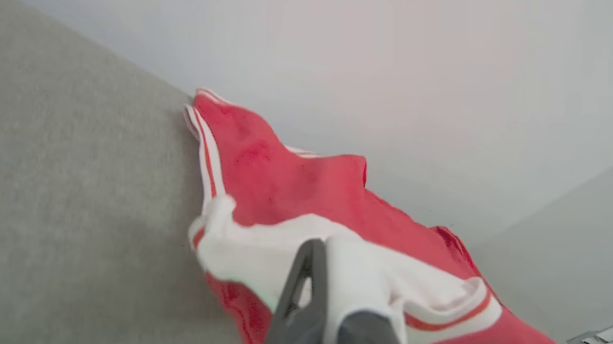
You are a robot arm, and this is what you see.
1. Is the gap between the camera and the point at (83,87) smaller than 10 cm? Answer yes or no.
no
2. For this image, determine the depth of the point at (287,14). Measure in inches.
about 17.5 in
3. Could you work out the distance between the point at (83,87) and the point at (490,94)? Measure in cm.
about 48.0 cm
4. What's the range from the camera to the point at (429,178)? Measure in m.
about 0.652 m
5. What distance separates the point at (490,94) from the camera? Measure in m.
about 0.550 m
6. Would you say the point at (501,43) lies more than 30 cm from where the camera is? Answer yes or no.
yes
